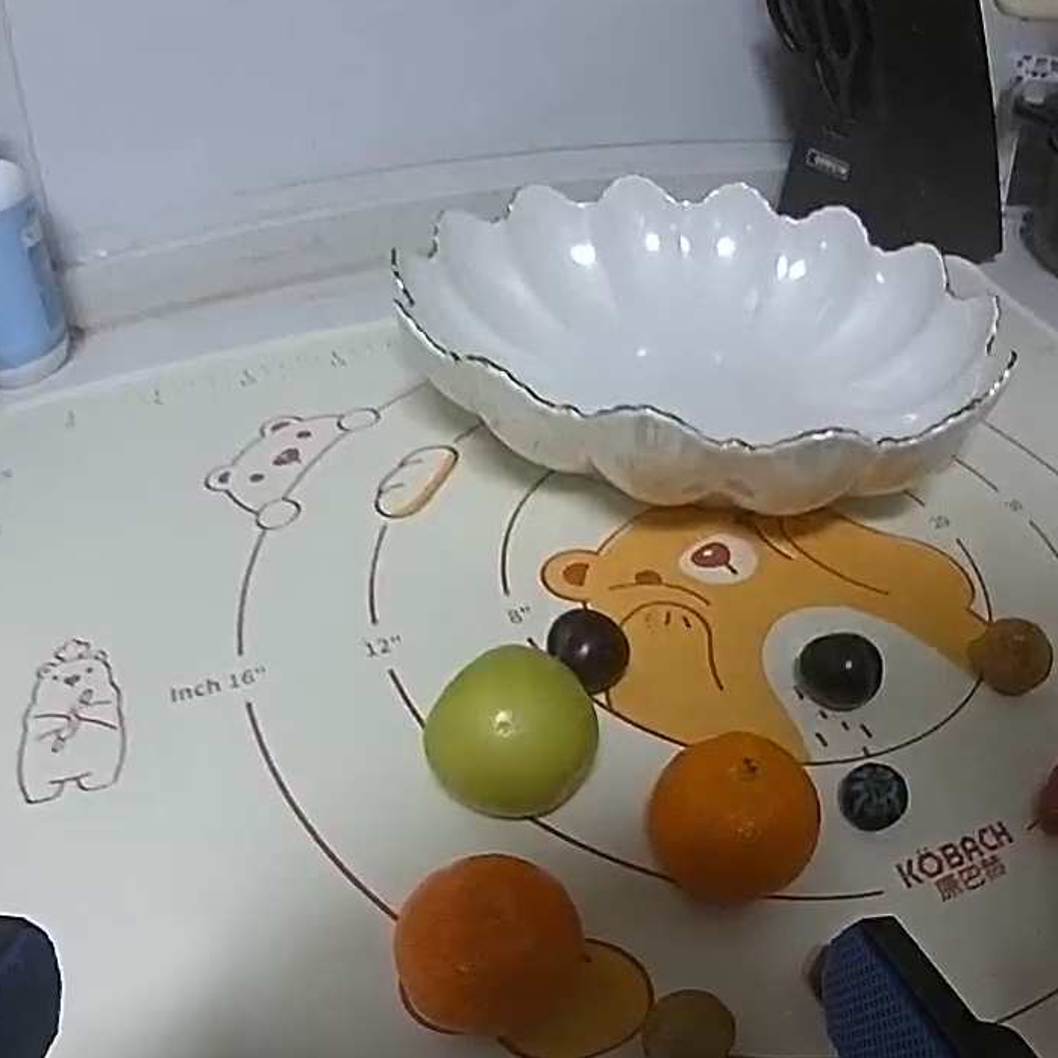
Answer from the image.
<question>Would the claim 'the green fruit at (510, 729) sits to the left of the knife block at (901, 85) from the camera's view' be a mistake?
1. no
2. yes</question>
<answer>1.</answer>
<question>Always grabbing the rightmost remaining item in view, which of the knife block at (901, 85) or the green fruit at (510, 729) gets picked second?
1. the green fruit
2. the knife block</question>
<answer>1.</answer>
<question>Suppose the lens faces north horizontally: is the blueberry at (873, 793) more to the east or west of the image centre?
1. west
2. east</question>
<answer>2.</answer>
<question>If an editor dragged the two together until they overlapped, respecting occlusion by depth, which of the knife block at (901, 85) or the green fruit at (510, 729) would get covered?
1. the knife block
2. the green fruit</question>
<answer>1.</answer>
<question>Suppose the image is a map with north at the bottom. Is the green fruit at (510, 729) north of the knife block at (901, 85)?
1. yes
2. no</question>
<answer>1.</answer>
<question>If this photo were printed and then turned round through a full circle, which side would the blueberry at (873, 793) be on, right or left?
1. left
2. right</question>
<answer>2.</answer>
